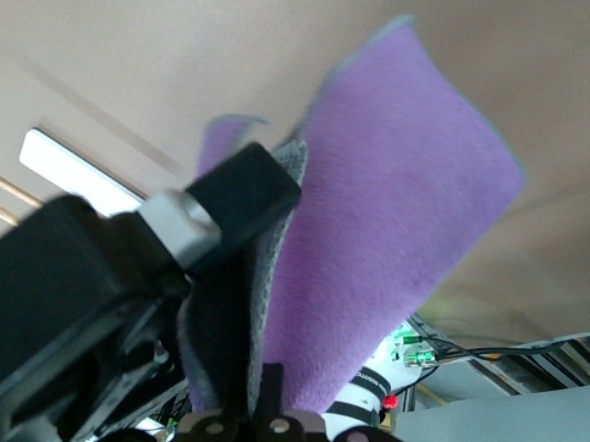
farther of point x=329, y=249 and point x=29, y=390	point x=329, y=249
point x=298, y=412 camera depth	136 mm
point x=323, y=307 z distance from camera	176 mm
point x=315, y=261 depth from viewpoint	185 mm
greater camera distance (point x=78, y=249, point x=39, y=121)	point x=39, y=121
